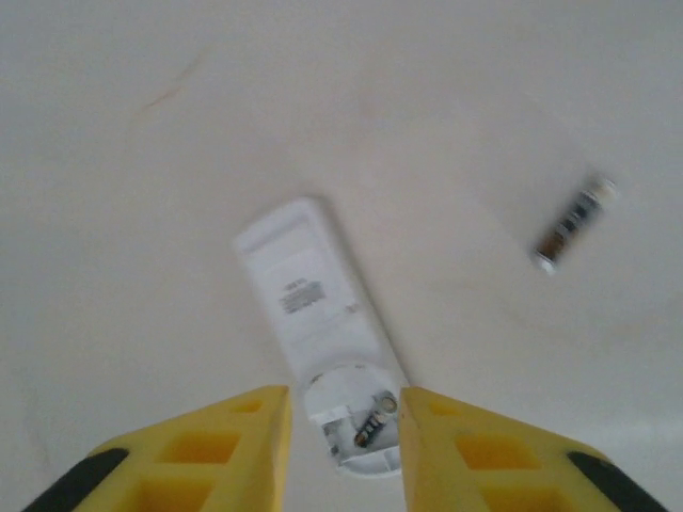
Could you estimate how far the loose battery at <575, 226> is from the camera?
The loose battery at <575, 226> lies at roughly 17.7 cm from the camera.

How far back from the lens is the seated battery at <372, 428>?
The estimated depth of the seated battery at <372, 428> from the camera is 20.8 cm.

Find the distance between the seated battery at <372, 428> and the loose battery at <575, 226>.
distance from the seated battery at <372, 428> to the loose battery at <575, 226> is roughly 13.2 cm

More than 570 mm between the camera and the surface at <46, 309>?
no

